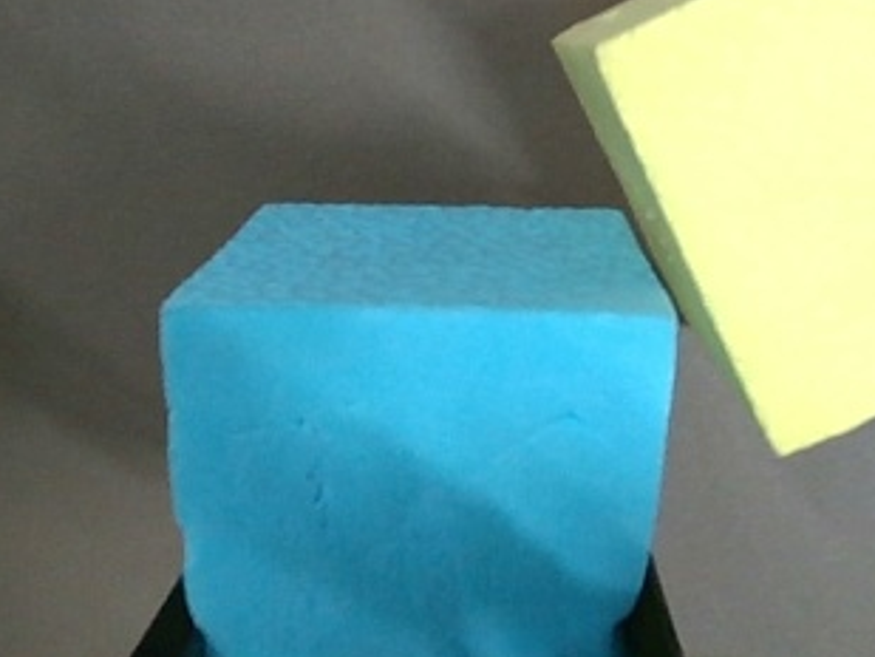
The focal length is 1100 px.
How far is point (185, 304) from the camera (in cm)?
12.4
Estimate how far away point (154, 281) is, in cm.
19.8
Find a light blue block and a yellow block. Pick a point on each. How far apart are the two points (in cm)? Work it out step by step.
Light blue block: at (420, 395), depth ≈ 12.6 cm
Yellow block: at (873, 128), depth ≈ 13.2 cm
Difference across the image ≈ 6.2 cm
Depth difference = 13.2 - 12.6 = 0.6 cm
Straight-line distance = sqrt(difference across the image^2 + depth difference^2) = sqrt(6.2^2 + 0.6^2) = 6.2 cm
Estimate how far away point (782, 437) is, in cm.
13.9
